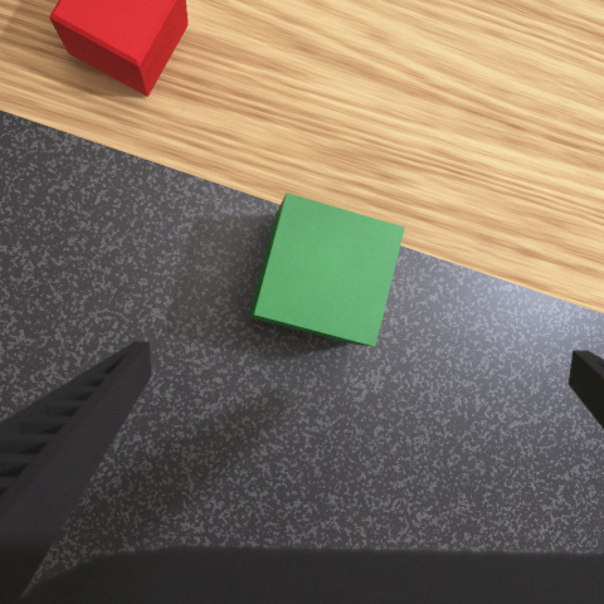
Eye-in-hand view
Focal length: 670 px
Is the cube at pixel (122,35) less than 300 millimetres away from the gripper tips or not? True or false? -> True
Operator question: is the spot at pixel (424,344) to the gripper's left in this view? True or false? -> False
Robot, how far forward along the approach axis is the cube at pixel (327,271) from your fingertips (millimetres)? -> 52 millimetres
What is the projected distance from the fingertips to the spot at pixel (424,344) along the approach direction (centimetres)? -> 9.0 centimetres
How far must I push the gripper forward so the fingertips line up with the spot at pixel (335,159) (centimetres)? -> 10.9 centimetres
